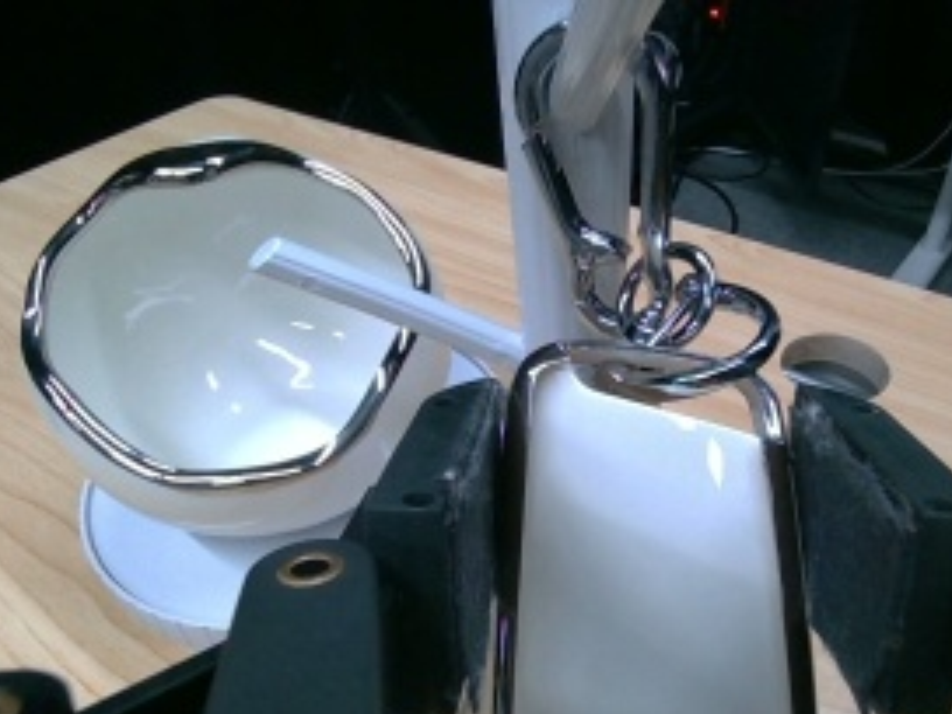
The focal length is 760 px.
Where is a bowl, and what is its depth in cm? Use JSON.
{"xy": [232, 393], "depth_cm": 29.2}
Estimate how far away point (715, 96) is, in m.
1.860
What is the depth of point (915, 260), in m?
1.523
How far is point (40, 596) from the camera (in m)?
0.275
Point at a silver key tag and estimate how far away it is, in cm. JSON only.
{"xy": [652, 694], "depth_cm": 7.5}
